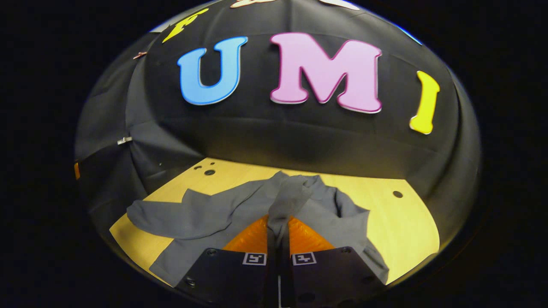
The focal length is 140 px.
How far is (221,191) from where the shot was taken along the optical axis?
0.438 m

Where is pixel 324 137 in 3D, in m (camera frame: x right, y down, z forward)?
(0.171, -0.081, 0.446)

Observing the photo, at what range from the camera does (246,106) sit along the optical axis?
0.425 meters

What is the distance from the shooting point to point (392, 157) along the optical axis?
1.379 feet

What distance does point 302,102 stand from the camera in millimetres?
381

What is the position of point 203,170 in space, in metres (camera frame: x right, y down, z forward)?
(-0.334, 0.070, 0.582)

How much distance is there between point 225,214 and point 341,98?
507 mm

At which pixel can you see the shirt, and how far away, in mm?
(338, 214), 331 mm

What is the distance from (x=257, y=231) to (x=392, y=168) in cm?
65.6

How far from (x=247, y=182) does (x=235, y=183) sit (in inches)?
1.99

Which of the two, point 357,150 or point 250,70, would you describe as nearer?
point 250,70

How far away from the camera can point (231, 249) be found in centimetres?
7.2

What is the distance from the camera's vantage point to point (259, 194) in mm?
447

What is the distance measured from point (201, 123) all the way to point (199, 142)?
12.4cm

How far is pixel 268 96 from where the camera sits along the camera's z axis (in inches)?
15.27

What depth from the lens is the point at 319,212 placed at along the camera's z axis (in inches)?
13.23

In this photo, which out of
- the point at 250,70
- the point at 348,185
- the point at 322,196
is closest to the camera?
the point at 250,70
